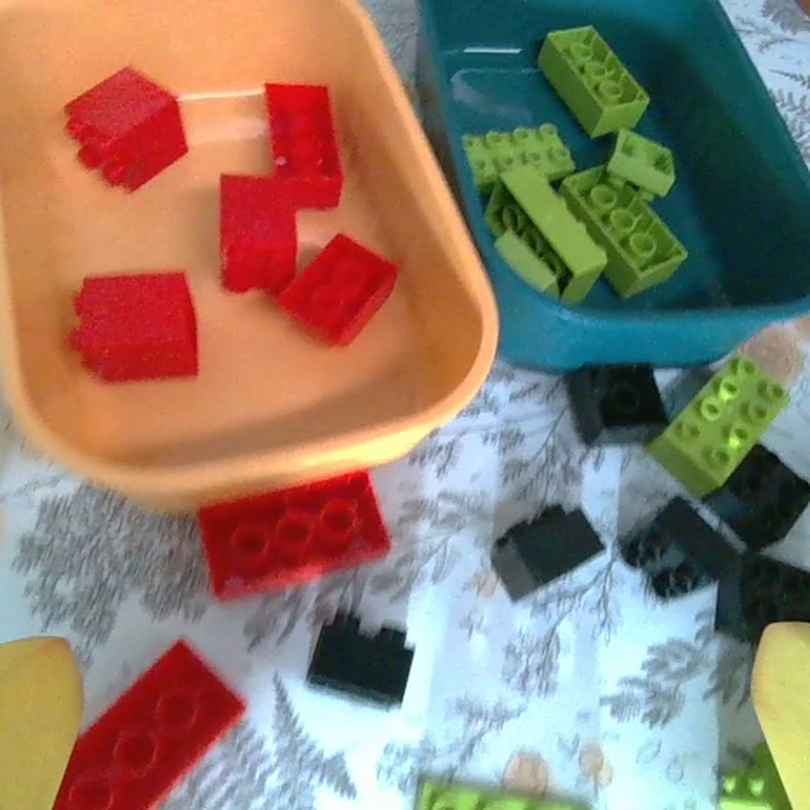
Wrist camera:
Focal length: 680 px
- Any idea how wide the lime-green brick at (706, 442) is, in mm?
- My estimate is 31 millimeters.
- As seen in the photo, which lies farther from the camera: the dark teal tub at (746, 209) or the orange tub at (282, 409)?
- The dark teal tub is further.
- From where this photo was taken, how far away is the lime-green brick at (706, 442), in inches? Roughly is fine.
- Somewhere near 11 inches.
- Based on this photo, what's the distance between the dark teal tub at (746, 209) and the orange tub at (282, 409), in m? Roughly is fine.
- 0.25 meters
